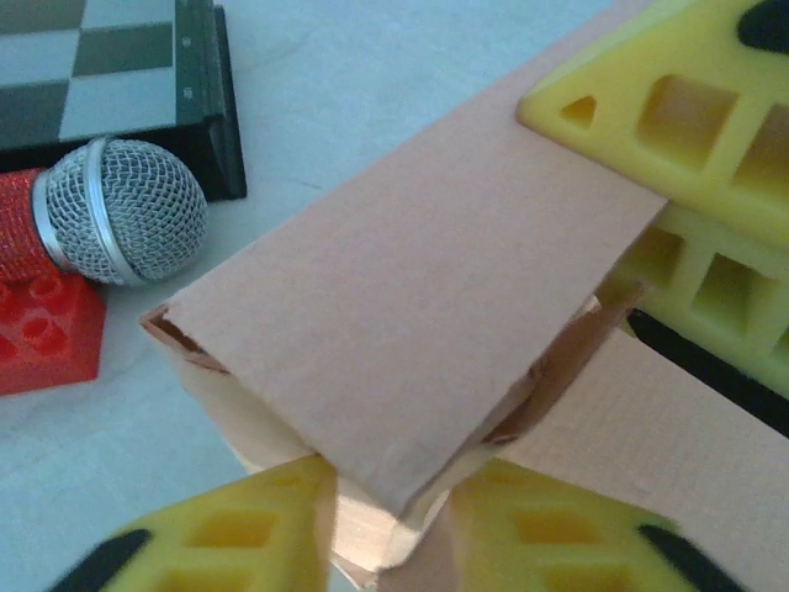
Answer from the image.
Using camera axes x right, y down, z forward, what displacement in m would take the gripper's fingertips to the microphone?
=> (-0.085, -0.061, 0.056)
